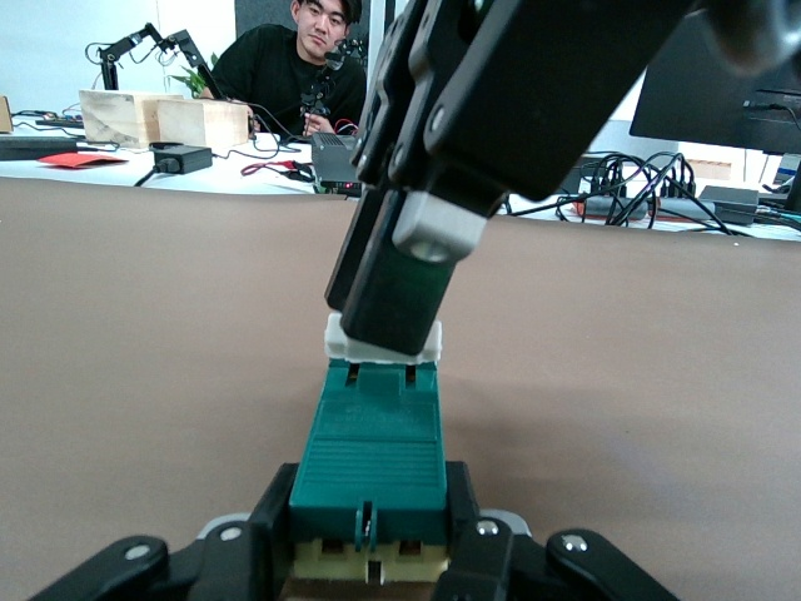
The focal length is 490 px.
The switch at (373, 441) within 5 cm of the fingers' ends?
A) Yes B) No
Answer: A
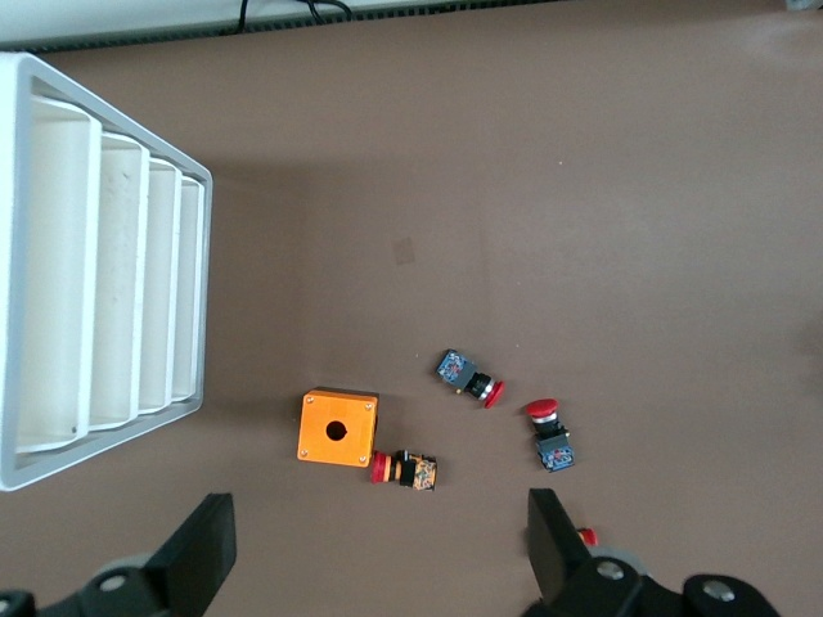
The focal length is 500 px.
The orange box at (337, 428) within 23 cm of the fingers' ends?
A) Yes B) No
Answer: B
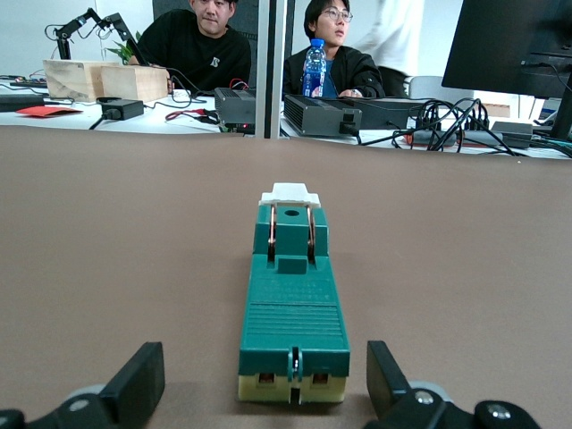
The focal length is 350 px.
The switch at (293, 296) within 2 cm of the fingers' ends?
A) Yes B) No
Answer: B
